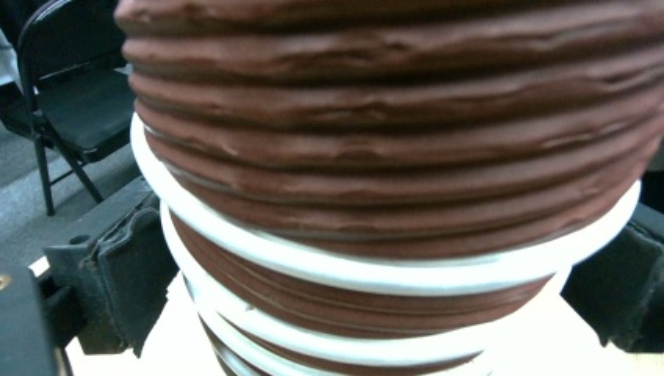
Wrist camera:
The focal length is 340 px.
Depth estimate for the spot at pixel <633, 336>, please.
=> 6.5 centimeters
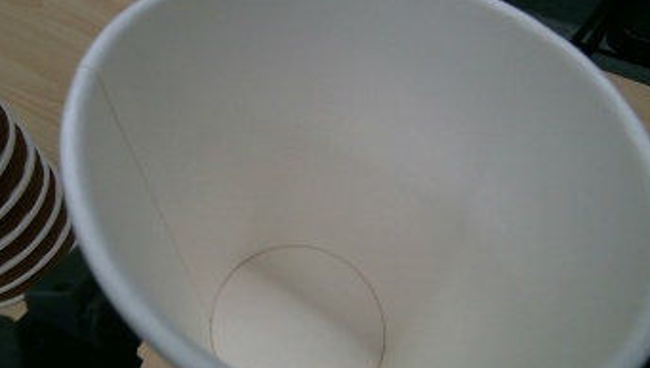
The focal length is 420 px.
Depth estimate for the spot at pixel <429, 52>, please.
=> 9.2 centimeters
